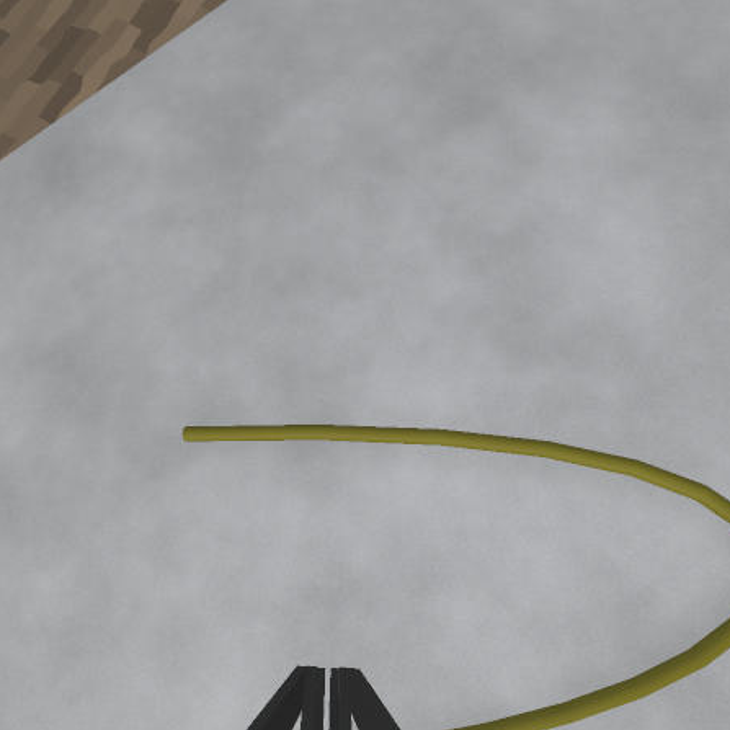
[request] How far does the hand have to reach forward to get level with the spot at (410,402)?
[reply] Around 0.118 meters
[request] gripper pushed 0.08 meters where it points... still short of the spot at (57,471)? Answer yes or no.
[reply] Yes
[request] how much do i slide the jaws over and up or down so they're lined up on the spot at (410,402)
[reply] Right 0.028 meters, up 0.019 meters
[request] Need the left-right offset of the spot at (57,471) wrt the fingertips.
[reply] Left 0.110 meters
